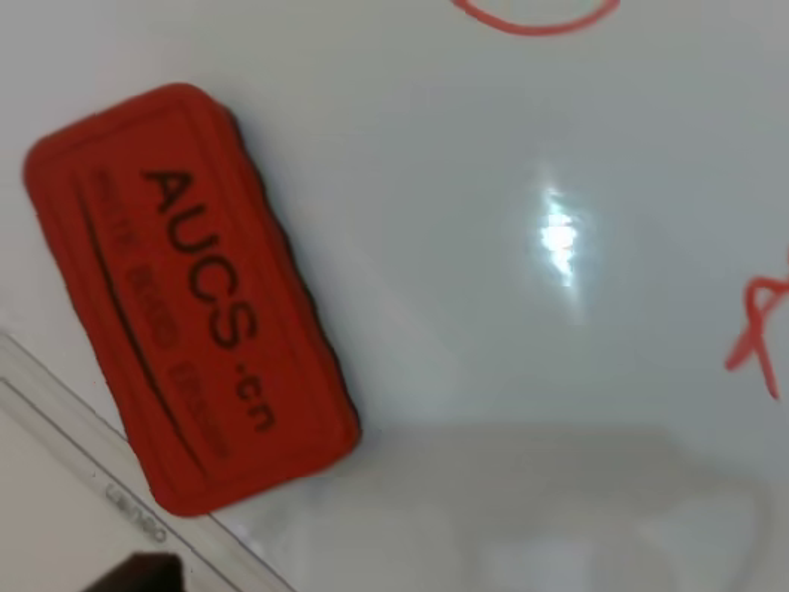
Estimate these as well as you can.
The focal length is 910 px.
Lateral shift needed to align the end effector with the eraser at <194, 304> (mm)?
Roughly 74 mm to the left.
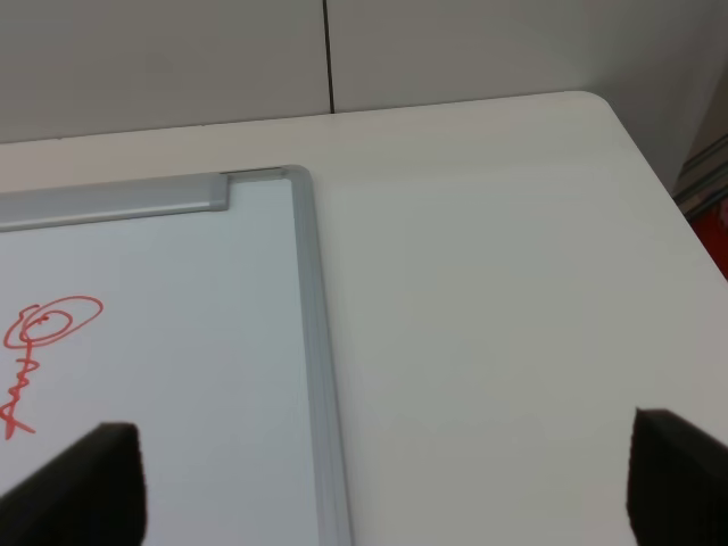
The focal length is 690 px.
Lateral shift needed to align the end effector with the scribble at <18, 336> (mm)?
Roughly 228 mm to the left.
